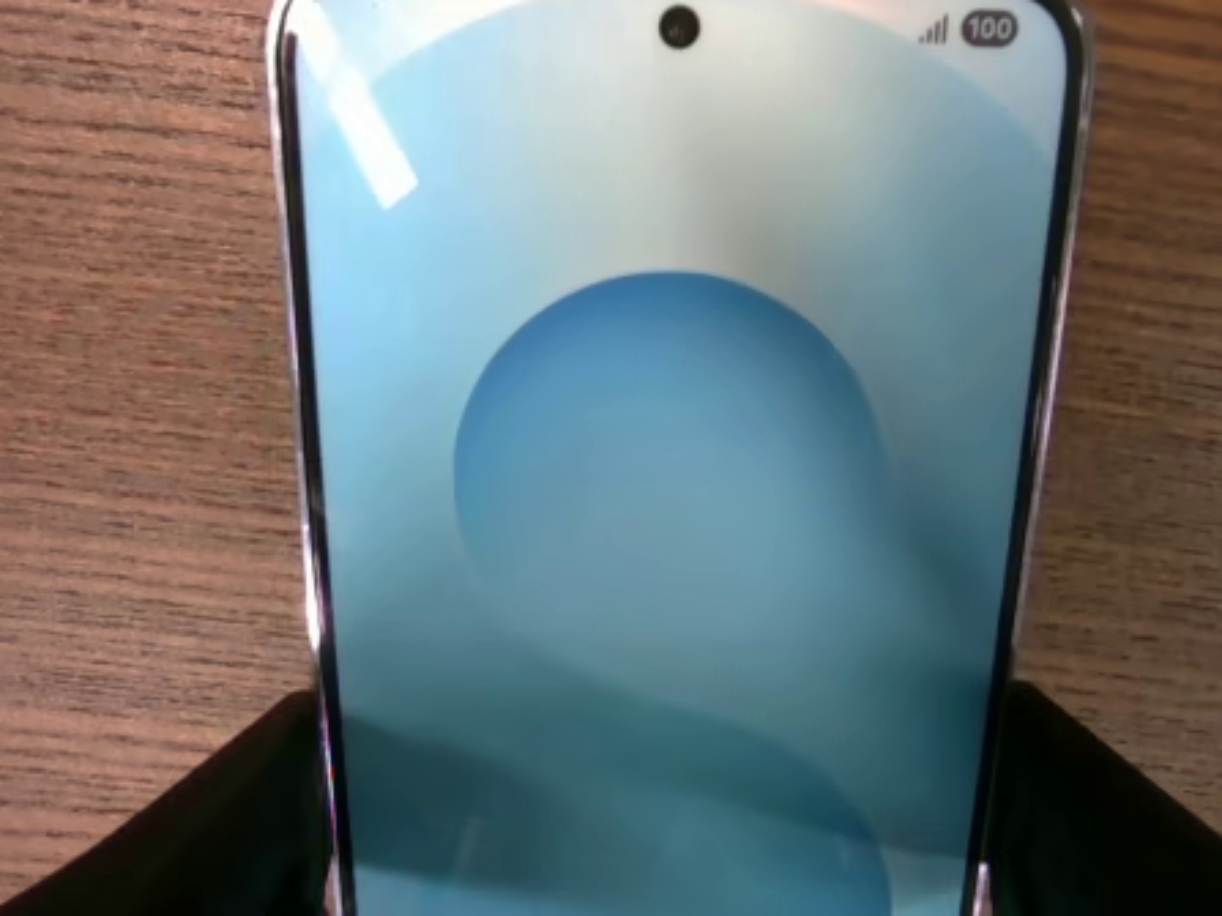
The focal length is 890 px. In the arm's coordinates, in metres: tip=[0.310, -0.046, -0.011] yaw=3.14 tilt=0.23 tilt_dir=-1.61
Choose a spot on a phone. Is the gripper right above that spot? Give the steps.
Phone: pixel (679, 187)
Where the gripper would land: (652, 739)
Gap right in the picture ≈ 0.002 m
Gap up in the picture ≈ 0.057 m
Picture right, in the arm's axes = (cos(yaw), sin(yaw)) = (cos(3.14), sin(3.14)) = (-1.000, 0.002)
Picture up, in the arm's axes = (-sin(yaw), cos(yaw)) = (-0.002, -1.000)
Move = gap right × picture right + gap up × picture up = 0.002 × (-1.000, 0.002) + 0.057 × (-0.002, -1.000) = (-0.002, -0.057) m
Goal = tip + move = (0.310, -0.046) + (-0.002, -0.057) = (0.308, -0.103) m
Length of the move = √((-0.002)² + (-0.057)²) = 0.057 m
Lined up (within 0.02 m)? 0.057 ≥ 0.02, so no
